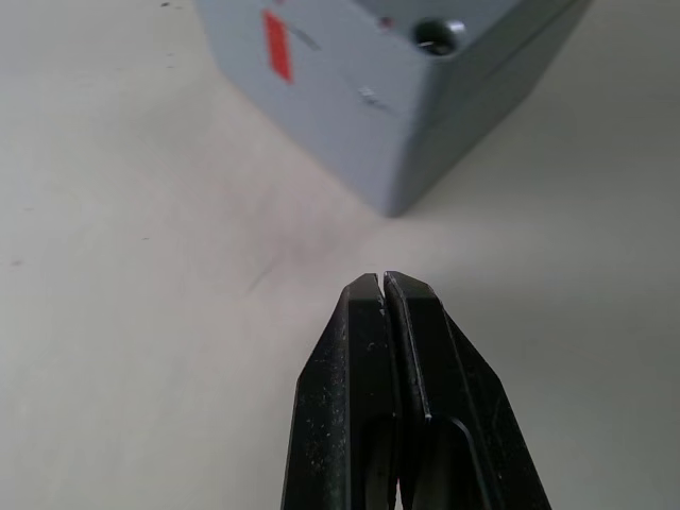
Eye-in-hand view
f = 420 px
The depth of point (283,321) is 10.8 centimetres.
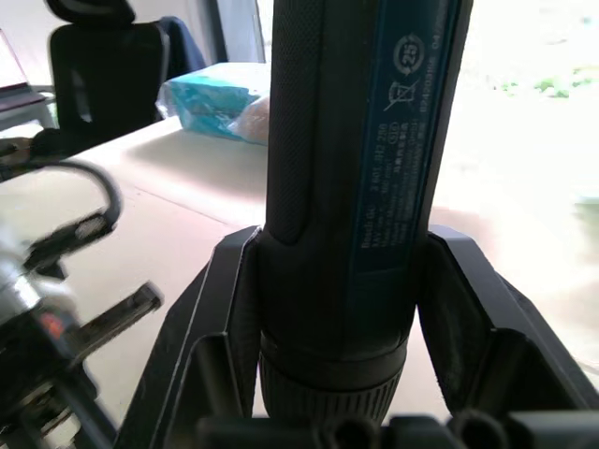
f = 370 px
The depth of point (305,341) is 7.8 centimetres.
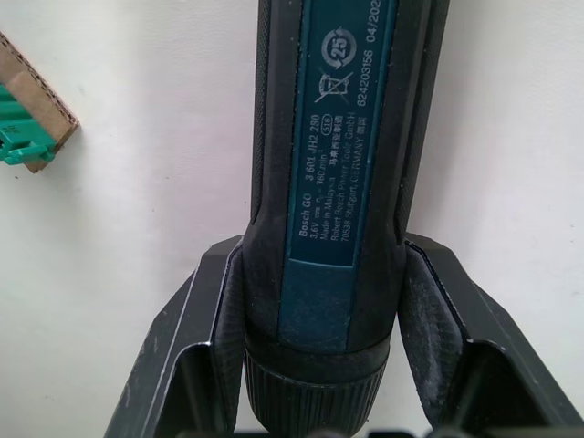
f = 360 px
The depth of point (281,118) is 6.6 centimetres.
